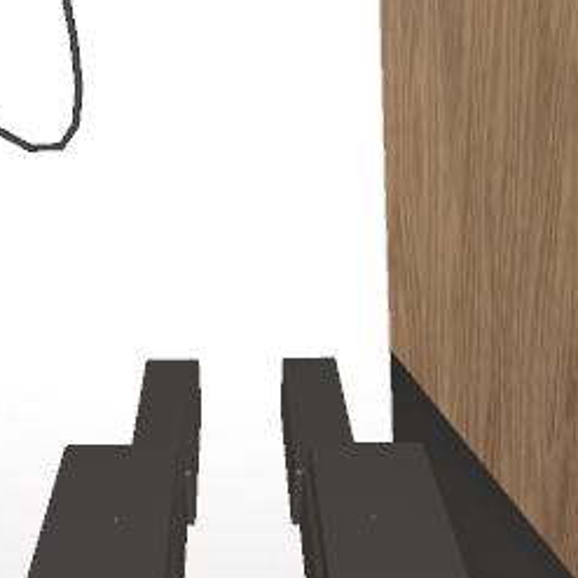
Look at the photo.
please estimate depth for the spot at pixel (298, 246)
Measure in centimetres.
38.4
Which is the more faraway one, the spot at pixel (574, 232) or the spot at pixel (246, 167)?
spot at pixel (574, 232)
What's the camera's distance to the spot at pixel (567, 249)? Measure in centimetres.
115.7
Of the spot at pixel (54, 232) and the spot at pixel (476, 265), which is a longer way from the camera?
spot at pixel (476, 265)
I want to know how far the spot at pixel (553, 50) is from the camera. Measure in centimetres.
103.3
